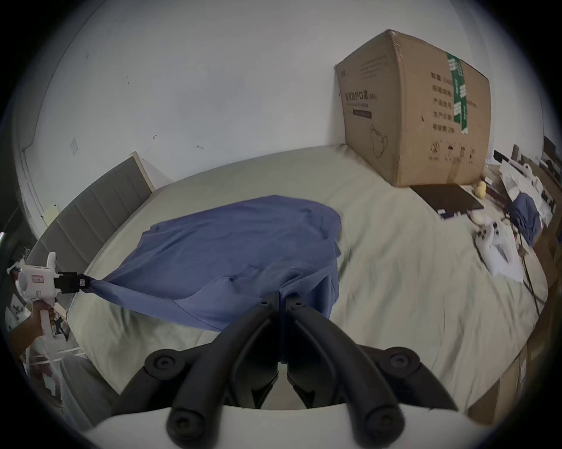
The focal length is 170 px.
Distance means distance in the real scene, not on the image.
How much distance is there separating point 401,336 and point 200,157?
1.28 meters

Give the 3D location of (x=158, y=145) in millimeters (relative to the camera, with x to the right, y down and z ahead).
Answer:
(-900, -588, 918)

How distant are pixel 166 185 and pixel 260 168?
836 millimetres

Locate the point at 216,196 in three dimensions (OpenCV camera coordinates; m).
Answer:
(-0.255, -0.112, 0.628)

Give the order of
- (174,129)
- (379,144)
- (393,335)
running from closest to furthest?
(393,335) < (379,144) < (174,129)

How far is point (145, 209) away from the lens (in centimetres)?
80.5

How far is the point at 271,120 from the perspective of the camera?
85.9 cm

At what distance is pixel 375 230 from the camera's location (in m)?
0.33

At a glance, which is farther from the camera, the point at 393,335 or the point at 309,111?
the point at 309,111

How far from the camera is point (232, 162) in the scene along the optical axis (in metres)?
1.03

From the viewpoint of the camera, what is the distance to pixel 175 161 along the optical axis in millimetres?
1014

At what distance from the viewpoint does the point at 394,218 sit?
0.34 m

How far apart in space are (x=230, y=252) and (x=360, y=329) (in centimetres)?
28.6

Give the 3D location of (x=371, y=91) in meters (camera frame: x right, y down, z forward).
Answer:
(0.322, -0.471, 0.406)

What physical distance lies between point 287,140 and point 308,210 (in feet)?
2.35

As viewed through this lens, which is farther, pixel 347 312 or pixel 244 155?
pixel 244 155

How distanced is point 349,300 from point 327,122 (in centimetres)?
96.9

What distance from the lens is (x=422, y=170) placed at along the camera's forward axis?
1.290ft

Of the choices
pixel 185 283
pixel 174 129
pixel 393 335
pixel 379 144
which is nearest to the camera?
pixel 393 335

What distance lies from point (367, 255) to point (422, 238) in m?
0.15

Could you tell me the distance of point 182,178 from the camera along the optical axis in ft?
3.62

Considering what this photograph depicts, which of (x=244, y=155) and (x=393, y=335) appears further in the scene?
(x=244, y=155)

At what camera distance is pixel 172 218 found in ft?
1.91
